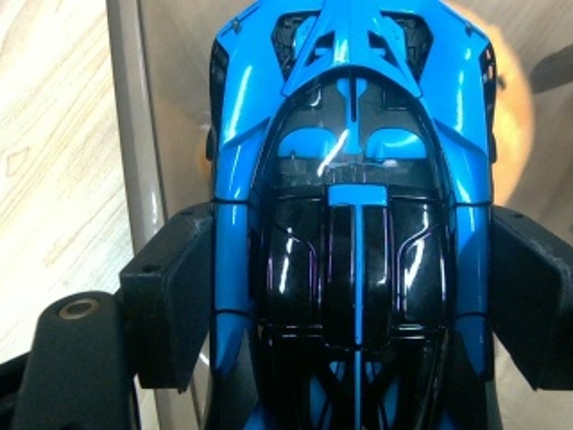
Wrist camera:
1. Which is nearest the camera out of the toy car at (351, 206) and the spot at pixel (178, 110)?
toy car at (351, 206)
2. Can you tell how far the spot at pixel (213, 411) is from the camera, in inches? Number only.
3.2
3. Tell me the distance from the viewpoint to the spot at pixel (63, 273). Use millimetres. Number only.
239
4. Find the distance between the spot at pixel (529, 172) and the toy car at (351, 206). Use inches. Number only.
8.3
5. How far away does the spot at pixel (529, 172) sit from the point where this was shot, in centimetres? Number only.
23.4
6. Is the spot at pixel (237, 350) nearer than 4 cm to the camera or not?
no
